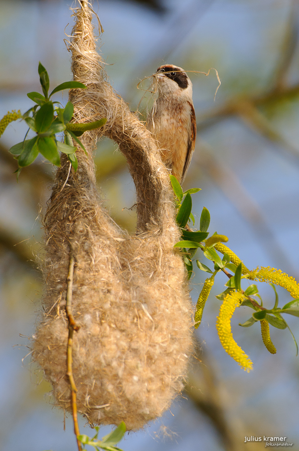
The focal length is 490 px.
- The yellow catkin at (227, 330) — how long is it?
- 4.6 cm
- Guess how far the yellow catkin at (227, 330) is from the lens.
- 29.4 cm
